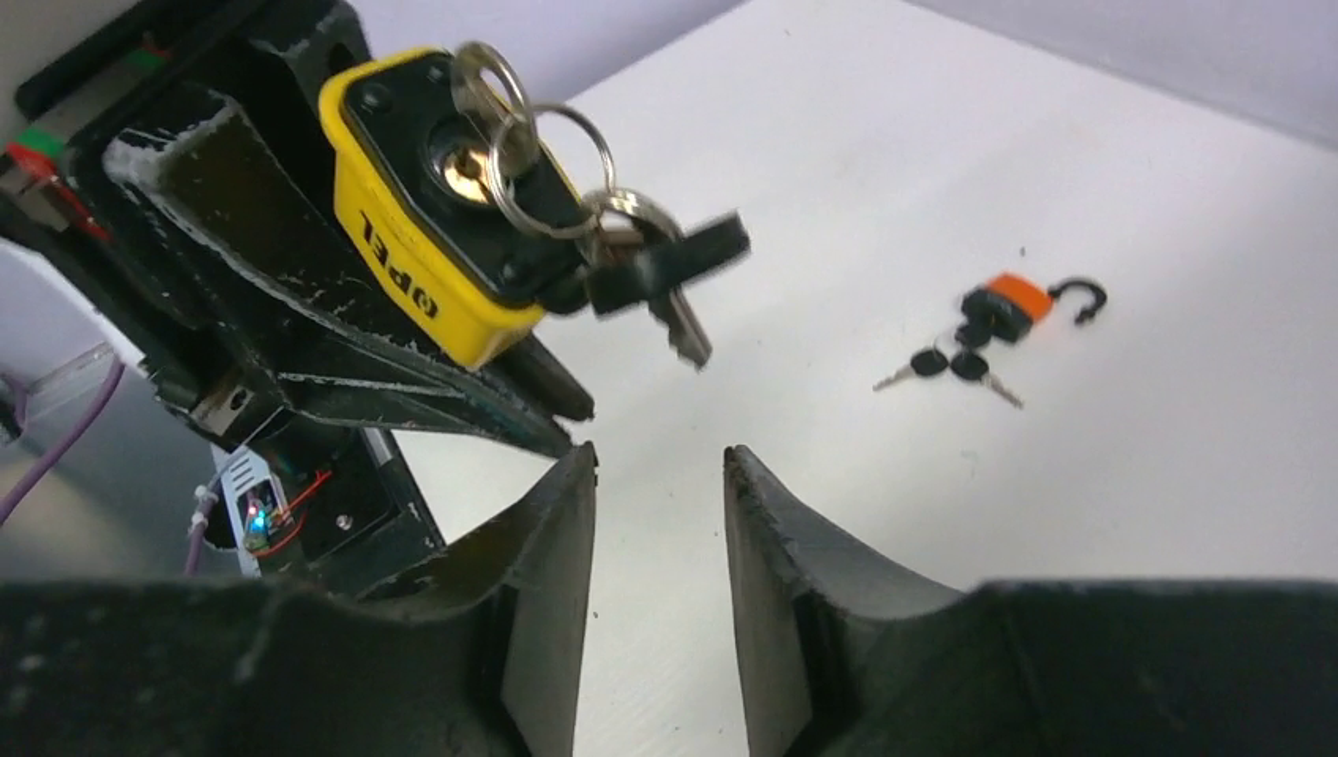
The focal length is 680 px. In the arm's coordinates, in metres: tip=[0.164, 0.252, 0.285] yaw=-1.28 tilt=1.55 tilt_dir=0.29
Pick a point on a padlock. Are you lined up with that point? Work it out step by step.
Padlock: pixel (470, 275)
Where the gripper would land if lowered vertically: (658, 457)
Offset right in the image ≈ -0.017 m
Offset up in the image ≈ 0.001 m
Image right, in the arm's axes = (cos(yaw), sin(yaw)) = (cos(-1.28), sin(-1.28)) = (0.287, -0.958)
Image up, in the arm's axes = (-sin(yaw), cos(yaw)) = (0.958, 0.287)
Move = offset right × image right + offset up × image up = -0.017 × (0.287, -0.958) + 0.001 × (0.958, 0.287) = (-0.004, 0.017) m
Goal = tip + move = (0.164, 0.252) + (-0.004, 0.017) = (0.160, 0.269) m
Length of the move = √((-0.004)² + 0.017²) = 0.017 m
Lined up (within 0.02 m)? 0.017 < 0.02, so yes
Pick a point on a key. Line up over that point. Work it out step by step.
Key: pixel (967, 366)
Where the gripper would land if lowered vertically: (658, 457)
Offset right in the image ≈ 0.154 m
Offset up in the image ≈ 0.212 m
Image right, in the arm's axes = (cos(yaw), sin(yaw)) = (cos(-1.28), sin(-1.28)) = (0.287, -0.958)
Image up, in the arm's axes = (-sin(yaw), cos(yaw)) = (0.958, 0.287)
Move = offset right × image right + offset up × image up = 0.154 × (0.287, -0.958) + 0.212 × (0.958, 0.287) = (0.247, -0.087) m
Goal = tip + move = (0.164, 0.252) + (0.247, -0.087) = (0.411, 0.165) m
Length of the move = √(0.247² + (-0.087)²) = 0.262 m
Lined up to begin with (within 0.02 m)? 0.262 ≥ 0.02, so no
